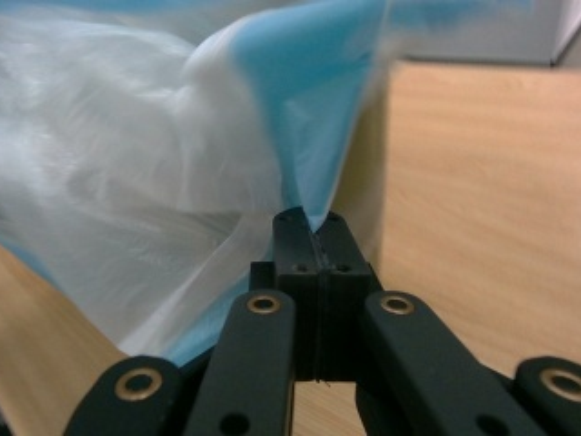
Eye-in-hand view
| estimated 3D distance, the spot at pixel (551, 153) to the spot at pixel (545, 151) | 5 millimeters |
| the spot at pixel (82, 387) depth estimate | 276 millimeters |
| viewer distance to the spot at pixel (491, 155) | 374 millimeters |
